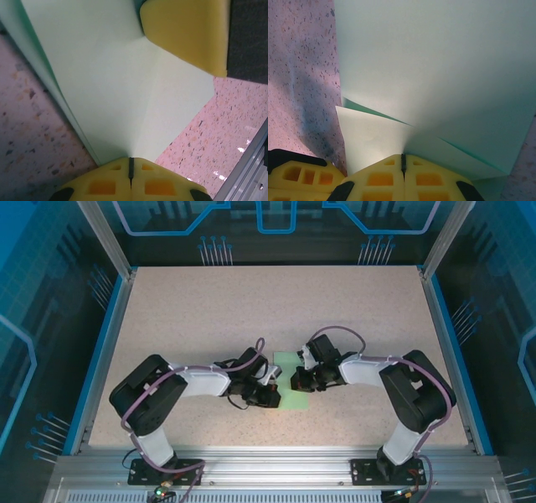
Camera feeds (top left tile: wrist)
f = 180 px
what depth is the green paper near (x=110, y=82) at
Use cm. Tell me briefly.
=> The green paper near (x=110, y=82) sits 7.7 centimetres from the camera.
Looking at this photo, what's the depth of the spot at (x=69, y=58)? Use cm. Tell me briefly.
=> Along the camera's viewing axis, the spot at (x=69, y=58) is 6.4 centimetres out.
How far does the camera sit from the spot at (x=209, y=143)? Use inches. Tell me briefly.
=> From where the picture was taken, the spot at (x=209, y=143) is about 6.0 inches away.
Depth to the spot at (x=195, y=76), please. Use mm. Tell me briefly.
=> Looking through the camera, the spot at (x=195, y=76) is about 118 millimetres away.
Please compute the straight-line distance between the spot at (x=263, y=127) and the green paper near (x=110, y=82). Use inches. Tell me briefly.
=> The distance separating the spot at (x=263, y=127) and the green paper near (x=110, y=82) is roughly 9.9 inches.
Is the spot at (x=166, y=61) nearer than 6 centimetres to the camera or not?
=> No.
